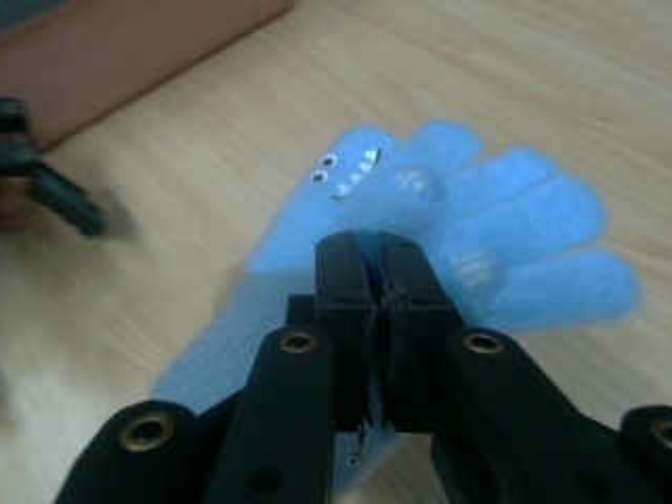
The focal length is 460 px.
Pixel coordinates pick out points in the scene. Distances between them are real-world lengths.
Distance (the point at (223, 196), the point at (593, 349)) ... 19 cm.
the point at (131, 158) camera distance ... 27 cm.
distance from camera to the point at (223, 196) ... 25 cm.
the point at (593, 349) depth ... 20 cm.
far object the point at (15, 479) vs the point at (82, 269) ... The point at (82, 269).
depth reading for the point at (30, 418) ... 19 cm.
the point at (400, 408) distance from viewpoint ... 8 cm.
